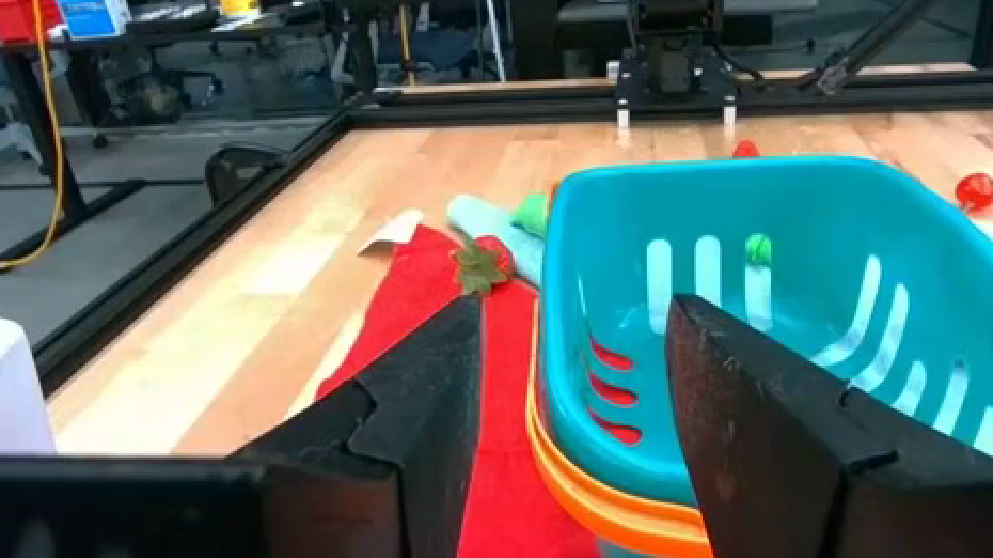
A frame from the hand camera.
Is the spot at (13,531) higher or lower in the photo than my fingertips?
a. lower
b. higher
a.
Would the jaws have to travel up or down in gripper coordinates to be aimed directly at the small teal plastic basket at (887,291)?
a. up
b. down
b.
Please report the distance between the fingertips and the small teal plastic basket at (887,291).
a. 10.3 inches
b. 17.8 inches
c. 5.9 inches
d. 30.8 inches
a.
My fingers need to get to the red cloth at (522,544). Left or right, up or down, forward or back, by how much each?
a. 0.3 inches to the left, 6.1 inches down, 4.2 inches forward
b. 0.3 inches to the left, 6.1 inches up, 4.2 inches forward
a.
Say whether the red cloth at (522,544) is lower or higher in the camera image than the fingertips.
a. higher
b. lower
b.
